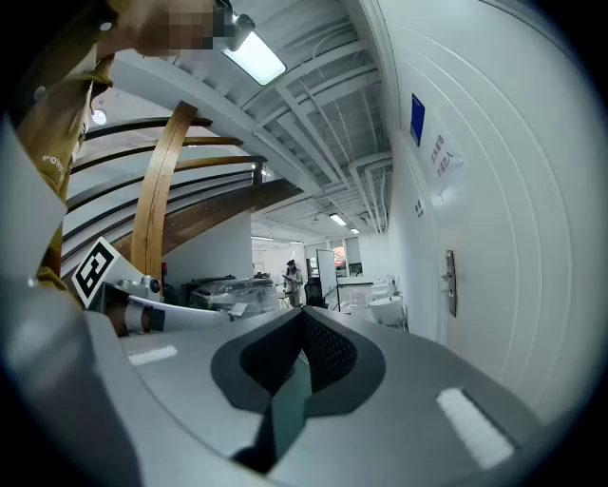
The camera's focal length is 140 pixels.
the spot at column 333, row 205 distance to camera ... 3.66m.
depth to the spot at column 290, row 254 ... 5.66m.
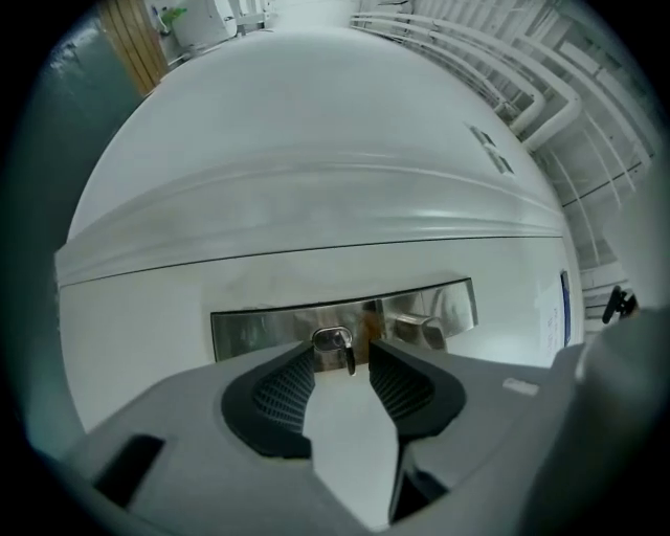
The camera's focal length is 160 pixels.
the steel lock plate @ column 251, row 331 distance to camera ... 0.14m.
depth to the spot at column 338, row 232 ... 0.18m.
